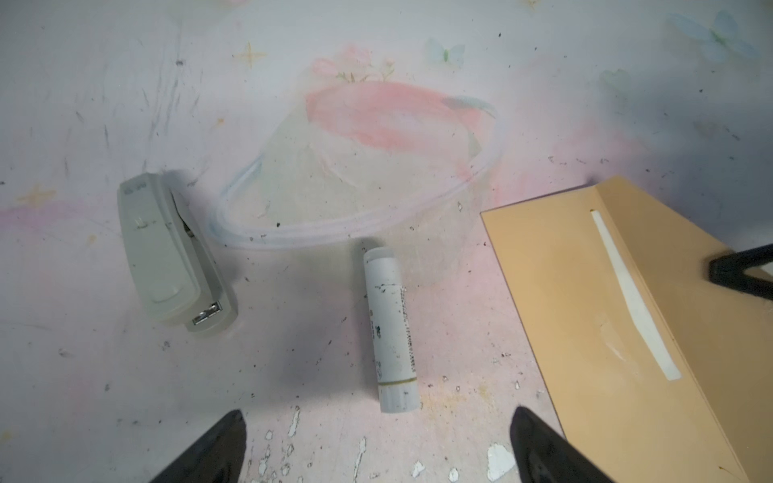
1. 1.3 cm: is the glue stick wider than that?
yep
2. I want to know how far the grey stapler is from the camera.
It's about 15.0 cm away.
